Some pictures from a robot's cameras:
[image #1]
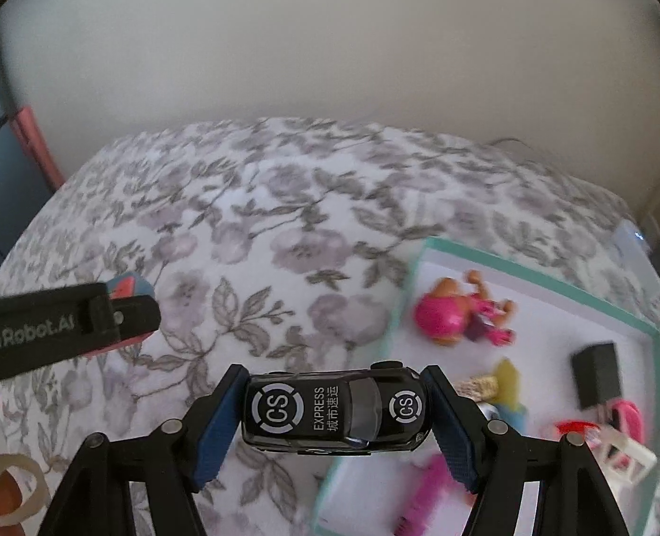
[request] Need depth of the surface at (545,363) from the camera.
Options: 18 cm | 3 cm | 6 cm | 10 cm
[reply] 18 cm
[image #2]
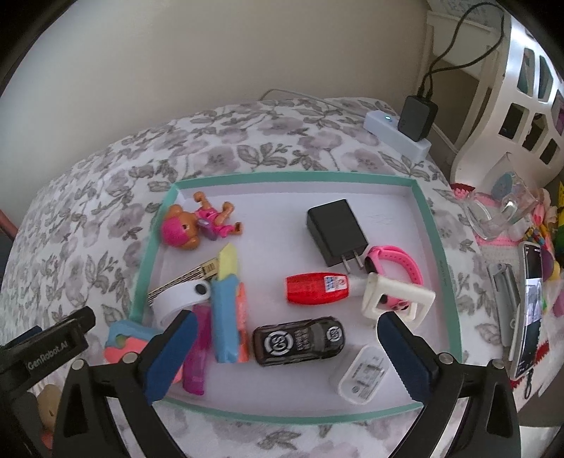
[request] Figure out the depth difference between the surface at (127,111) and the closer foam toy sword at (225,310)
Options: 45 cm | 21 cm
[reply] 21 cm
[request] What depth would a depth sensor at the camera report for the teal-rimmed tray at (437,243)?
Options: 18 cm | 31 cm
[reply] 18 cm
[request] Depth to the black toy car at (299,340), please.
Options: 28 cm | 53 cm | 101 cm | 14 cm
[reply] 14 cm
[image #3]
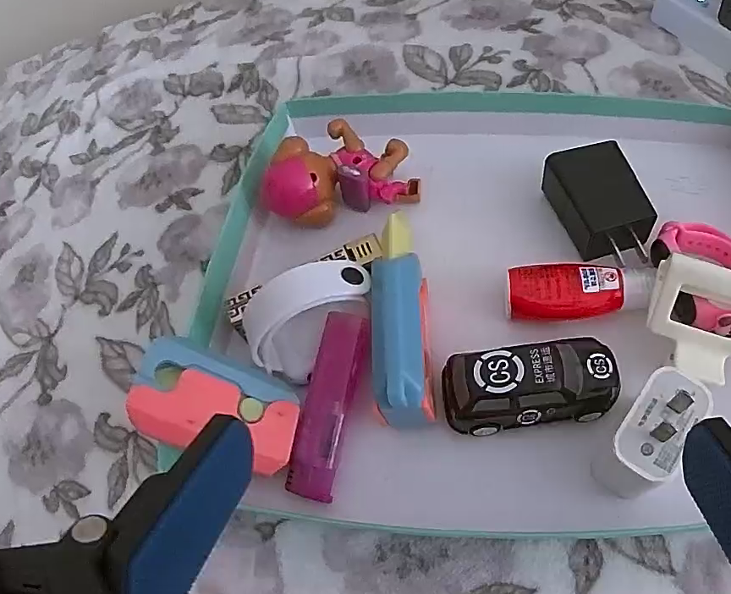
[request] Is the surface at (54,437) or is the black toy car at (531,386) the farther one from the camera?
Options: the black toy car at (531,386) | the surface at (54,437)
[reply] the surface at (54,437)
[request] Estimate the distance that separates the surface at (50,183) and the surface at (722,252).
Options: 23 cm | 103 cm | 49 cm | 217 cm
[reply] 49 cm
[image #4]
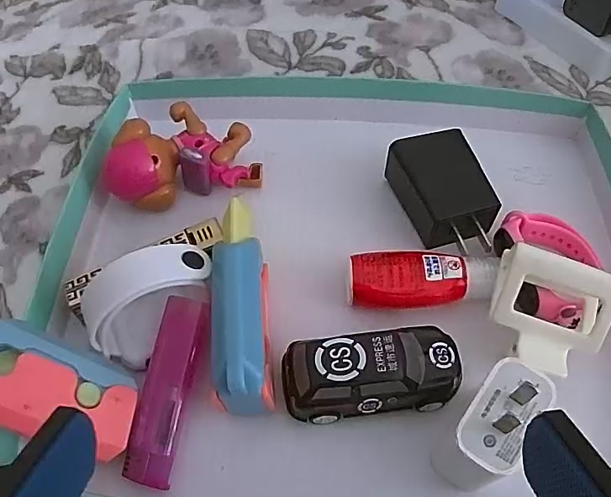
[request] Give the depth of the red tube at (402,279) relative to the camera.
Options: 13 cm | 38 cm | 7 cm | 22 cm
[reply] 22 cm
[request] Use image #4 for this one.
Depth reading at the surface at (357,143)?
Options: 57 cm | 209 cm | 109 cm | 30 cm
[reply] 30 cm
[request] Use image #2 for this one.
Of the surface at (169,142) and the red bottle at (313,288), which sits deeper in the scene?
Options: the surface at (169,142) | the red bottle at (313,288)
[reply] the surface at (169,142)
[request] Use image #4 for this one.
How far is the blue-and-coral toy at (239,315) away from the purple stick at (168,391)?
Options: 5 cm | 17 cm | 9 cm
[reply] 5 cm
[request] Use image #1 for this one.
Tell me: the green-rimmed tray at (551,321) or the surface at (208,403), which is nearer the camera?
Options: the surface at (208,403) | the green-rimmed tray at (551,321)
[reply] the surface at (208,403)
